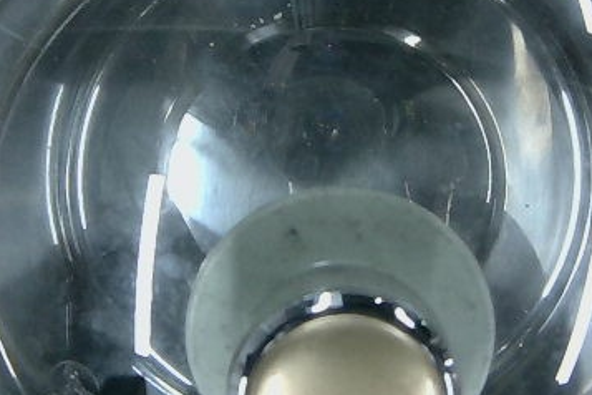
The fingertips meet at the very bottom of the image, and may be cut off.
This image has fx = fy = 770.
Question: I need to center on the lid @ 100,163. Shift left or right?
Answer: left

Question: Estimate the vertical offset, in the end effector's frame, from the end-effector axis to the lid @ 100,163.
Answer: up: 3.3 cm

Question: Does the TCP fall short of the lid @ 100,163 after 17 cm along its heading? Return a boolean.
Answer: false

